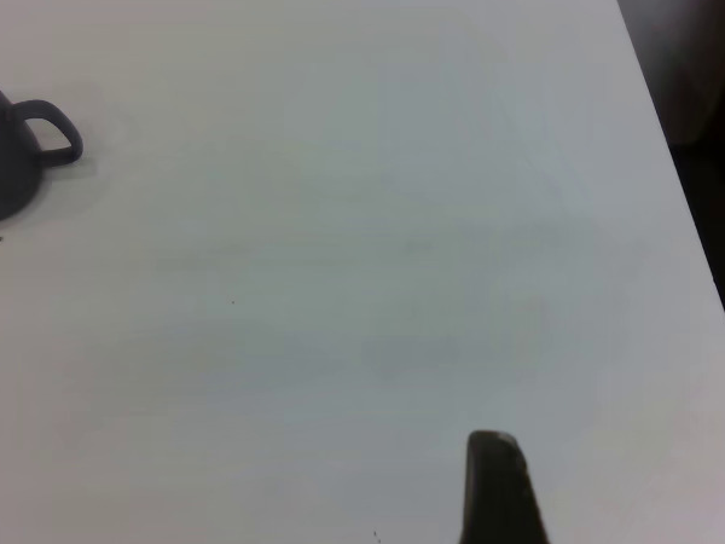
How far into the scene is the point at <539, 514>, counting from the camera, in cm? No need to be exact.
Around 44cm.

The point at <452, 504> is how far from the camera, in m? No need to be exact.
About 0.45m.

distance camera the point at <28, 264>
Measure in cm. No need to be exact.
Approximately 54cm.

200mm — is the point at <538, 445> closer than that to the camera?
No.

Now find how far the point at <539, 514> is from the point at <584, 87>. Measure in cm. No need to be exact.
About 36cm, straight-line.

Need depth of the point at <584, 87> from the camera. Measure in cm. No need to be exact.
Looks like 62cm.

